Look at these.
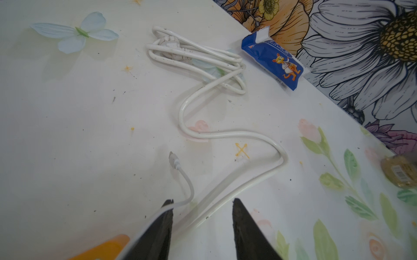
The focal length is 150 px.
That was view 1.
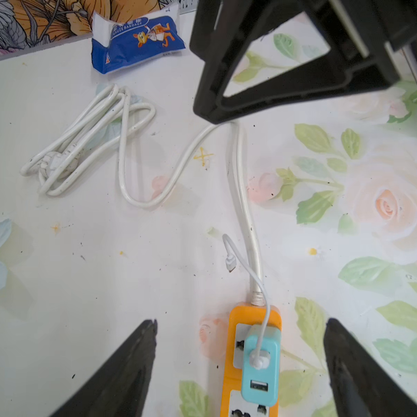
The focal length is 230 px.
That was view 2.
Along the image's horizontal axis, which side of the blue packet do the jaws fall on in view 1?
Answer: left
